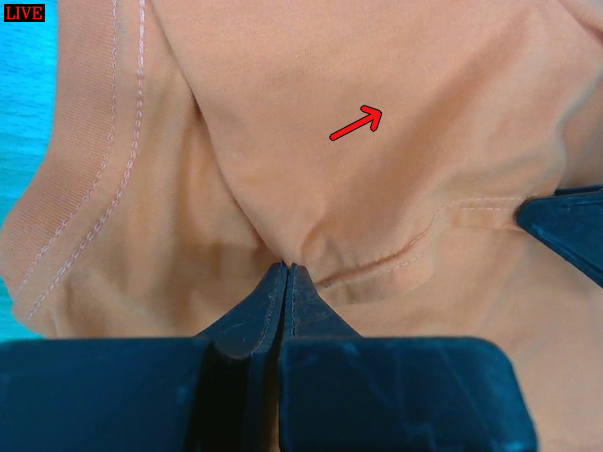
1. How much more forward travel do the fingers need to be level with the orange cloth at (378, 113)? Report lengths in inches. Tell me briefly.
Close to 1.7 inches.
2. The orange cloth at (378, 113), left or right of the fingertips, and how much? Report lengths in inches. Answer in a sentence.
It's 1.4 inches right.
